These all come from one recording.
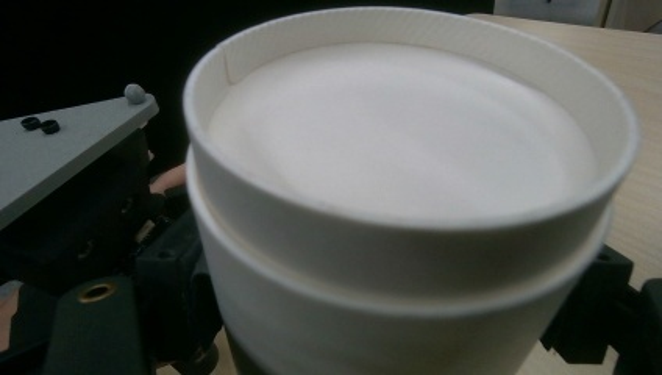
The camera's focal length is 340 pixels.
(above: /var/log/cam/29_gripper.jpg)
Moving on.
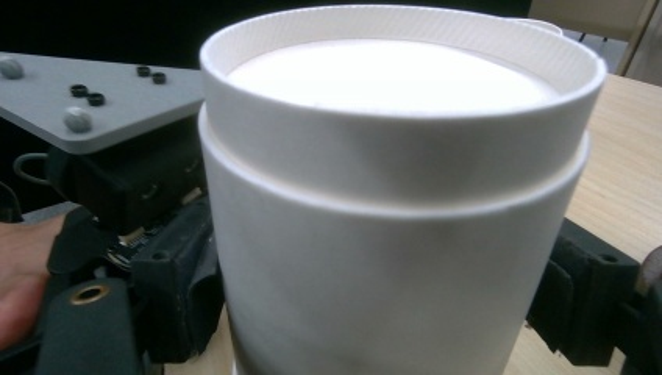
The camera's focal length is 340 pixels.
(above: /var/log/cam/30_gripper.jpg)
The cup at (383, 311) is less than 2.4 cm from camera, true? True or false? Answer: False
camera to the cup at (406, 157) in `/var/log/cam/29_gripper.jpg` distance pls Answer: ~7.0 cm
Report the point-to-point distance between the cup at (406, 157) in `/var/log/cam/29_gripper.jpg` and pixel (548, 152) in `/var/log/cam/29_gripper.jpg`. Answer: ~2.9 cm
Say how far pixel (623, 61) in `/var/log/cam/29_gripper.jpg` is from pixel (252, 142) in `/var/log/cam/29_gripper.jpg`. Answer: ~46.5 cm
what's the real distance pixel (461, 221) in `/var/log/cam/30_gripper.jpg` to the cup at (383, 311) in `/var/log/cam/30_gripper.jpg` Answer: ~2.0 cm
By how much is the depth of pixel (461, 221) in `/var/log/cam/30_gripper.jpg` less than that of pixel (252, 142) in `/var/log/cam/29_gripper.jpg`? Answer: 2.3 cm
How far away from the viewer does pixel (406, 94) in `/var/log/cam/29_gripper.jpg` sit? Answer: ~8.2 cm
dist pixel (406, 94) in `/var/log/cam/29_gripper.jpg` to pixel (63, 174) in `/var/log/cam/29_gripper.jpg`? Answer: ~9.2 cm
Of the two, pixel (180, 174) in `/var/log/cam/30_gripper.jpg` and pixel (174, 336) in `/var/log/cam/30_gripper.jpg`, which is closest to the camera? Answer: Pixel (174, 336) in `/var/log/cam/30_gripper.jpg`
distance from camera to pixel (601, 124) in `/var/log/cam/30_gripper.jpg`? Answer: ~35.5 cm
